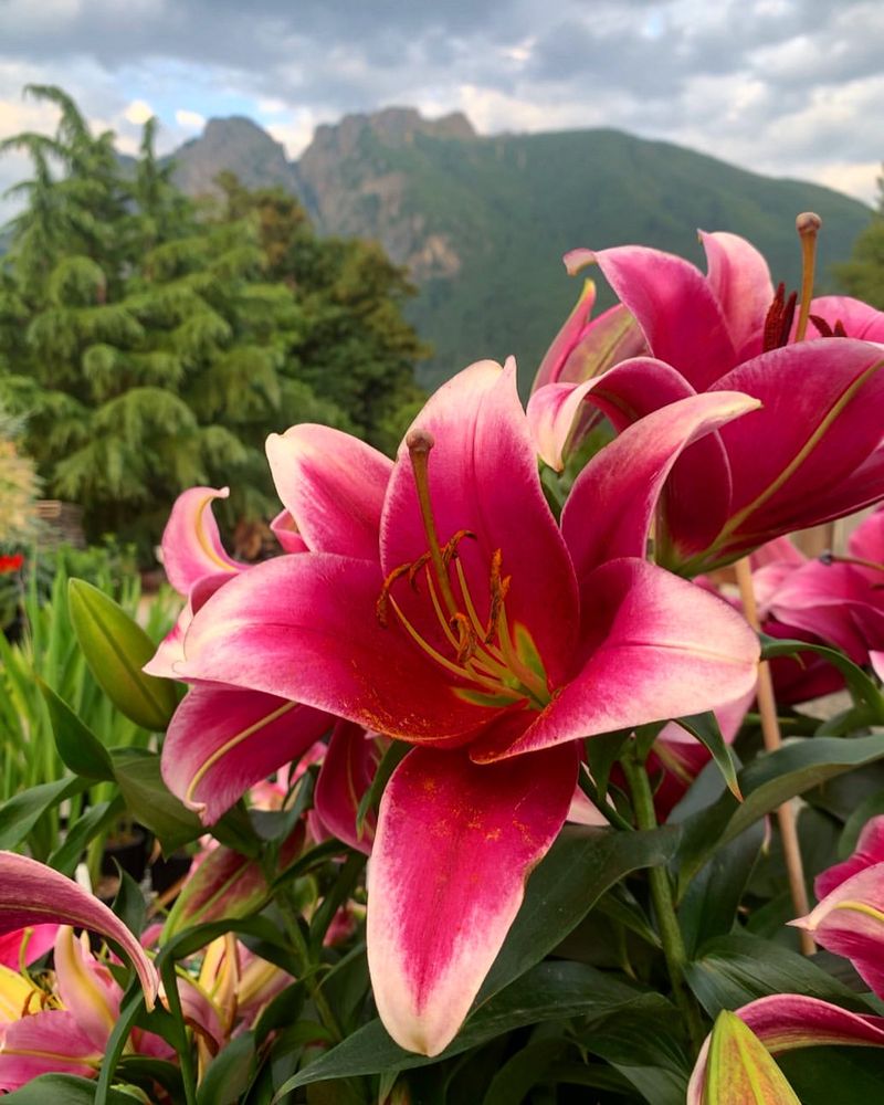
the green flower stem at (665, 904) - width: 7 mm
breadth of the pink lily flower at (471, 654): 197 mm
breadth of the lily petal at (486, 508): 49 mm
3D dist the wooden stake at (770, 746) to the green flower stem at (665, 904): 118 mm
